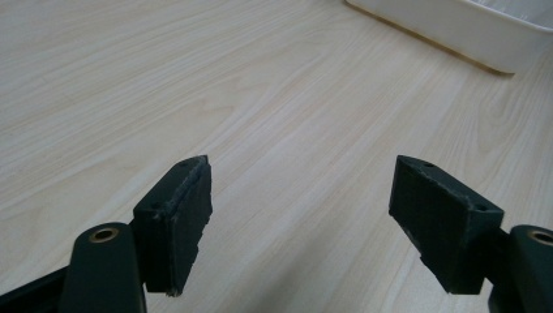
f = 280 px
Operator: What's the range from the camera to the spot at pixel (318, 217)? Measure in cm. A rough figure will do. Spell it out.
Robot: Seventeen centimetres
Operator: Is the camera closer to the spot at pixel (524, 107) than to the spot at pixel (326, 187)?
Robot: No
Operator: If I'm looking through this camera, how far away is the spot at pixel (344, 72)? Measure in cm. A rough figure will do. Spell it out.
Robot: Twenty-six centimetres
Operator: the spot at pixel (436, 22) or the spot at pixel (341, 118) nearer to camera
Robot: The spot at pixel (341, 118)
